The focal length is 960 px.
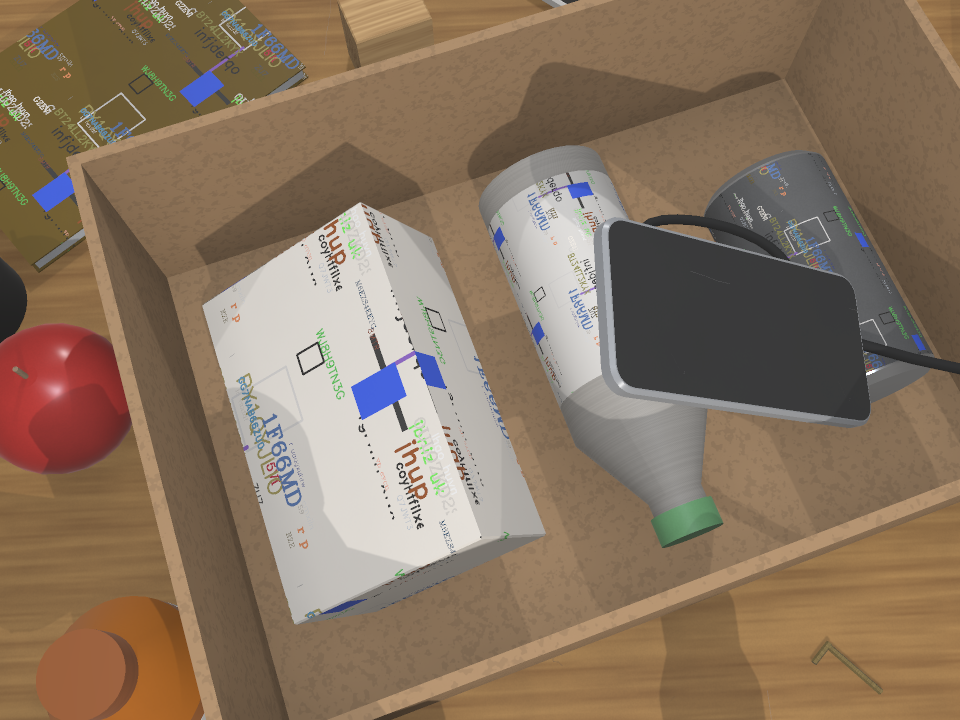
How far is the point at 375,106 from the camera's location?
1.468 ft

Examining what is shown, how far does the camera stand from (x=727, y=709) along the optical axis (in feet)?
1.47

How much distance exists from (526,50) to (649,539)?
241 mm

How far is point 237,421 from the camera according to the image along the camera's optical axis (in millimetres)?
437

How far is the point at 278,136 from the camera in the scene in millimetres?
442

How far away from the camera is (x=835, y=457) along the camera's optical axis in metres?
0.48

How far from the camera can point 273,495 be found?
42.1 centimetres

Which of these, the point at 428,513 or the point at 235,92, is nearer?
the point at 428,513

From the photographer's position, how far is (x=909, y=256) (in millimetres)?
499

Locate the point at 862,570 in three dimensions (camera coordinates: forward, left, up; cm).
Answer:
(46.9, -18.6, -10.3)

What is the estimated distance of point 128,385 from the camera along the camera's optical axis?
0.38 metres

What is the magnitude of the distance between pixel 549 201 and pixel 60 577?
0.985 feet

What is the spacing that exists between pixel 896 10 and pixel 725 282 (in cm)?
16.9

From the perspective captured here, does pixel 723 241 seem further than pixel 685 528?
Yes

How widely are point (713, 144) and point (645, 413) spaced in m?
0.20

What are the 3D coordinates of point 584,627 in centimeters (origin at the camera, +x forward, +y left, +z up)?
(34.5, -3.7, -9.6)

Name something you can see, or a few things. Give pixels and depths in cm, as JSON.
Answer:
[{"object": "phone", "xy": [726, 328], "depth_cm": 38.1}, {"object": "hex key", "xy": [847, 663], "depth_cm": 45.2}]
